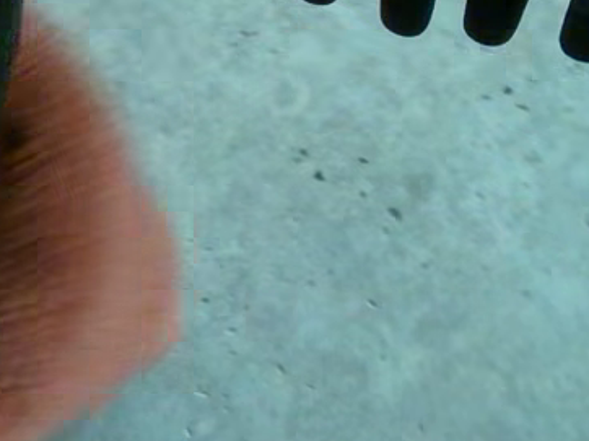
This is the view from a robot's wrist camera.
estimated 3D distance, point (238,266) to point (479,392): 24.7 cm
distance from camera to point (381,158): 55.9 cm
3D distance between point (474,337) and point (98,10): 42.8 cm
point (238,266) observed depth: 55.4 cm
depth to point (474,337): 57.2 cm
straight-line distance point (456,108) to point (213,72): 21.0 cm
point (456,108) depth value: 56.2 cm
